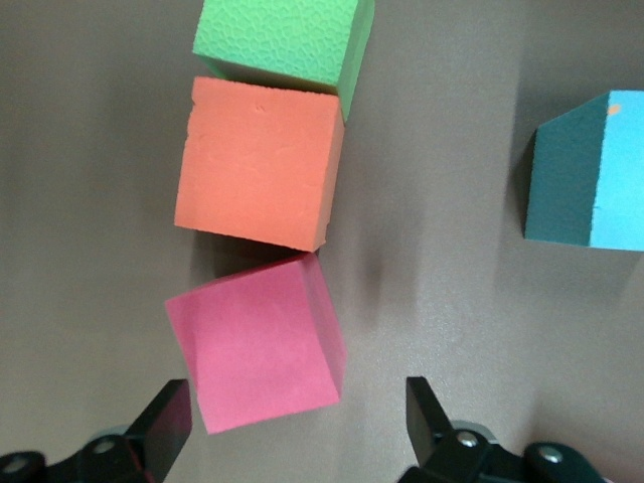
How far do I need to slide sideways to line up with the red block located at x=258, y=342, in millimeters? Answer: left: 15
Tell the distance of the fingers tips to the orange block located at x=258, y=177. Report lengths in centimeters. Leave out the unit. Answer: 8.8
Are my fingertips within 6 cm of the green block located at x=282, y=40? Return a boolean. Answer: false
